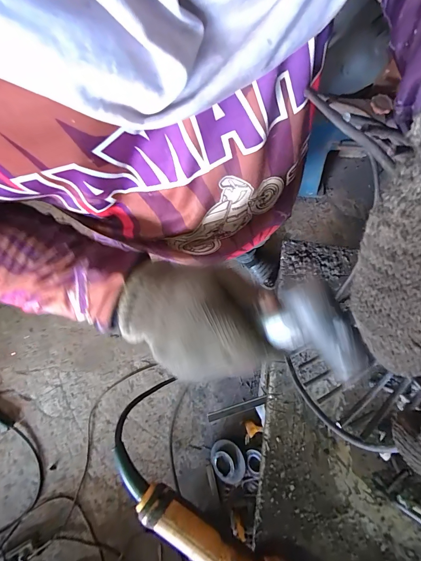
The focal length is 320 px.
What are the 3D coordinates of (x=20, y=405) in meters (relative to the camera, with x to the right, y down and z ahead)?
(-0.676, 0.444, 1.225)

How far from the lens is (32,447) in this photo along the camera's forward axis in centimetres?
120.5

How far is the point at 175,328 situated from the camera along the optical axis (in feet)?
0.81

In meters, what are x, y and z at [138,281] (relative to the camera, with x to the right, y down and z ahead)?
(-0.059, 0.000, 0.275)

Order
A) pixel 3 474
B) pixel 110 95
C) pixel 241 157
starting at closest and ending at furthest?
1. pixel 110 95
2. pixel 241 157
3. pixel 3 474

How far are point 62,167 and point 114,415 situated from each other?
3.882 ft

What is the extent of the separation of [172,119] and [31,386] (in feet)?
4.36

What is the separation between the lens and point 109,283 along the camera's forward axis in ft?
0.91

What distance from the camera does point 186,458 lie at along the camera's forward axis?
116.3 cm

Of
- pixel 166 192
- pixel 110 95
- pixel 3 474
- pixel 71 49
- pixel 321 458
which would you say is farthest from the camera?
pixel 3 474

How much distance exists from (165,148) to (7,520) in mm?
1421

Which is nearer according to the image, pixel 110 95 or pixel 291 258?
pixel 110 95

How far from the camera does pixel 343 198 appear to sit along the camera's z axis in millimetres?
1327

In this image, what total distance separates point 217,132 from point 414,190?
16.0cm

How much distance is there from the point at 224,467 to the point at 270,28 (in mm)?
1208

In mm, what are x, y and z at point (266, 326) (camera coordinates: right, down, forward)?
(40, 32, 223)

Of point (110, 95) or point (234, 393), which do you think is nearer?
point (110, 95)

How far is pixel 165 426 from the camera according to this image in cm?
119.0

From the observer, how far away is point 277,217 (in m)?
0.34

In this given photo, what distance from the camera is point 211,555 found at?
0.29 meters

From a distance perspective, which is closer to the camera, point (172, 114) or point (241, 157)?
point (172, 114)

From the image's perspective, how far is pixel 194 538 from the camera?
29.7 cm

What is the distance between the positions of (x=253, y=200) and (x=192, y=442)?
1.11 meters
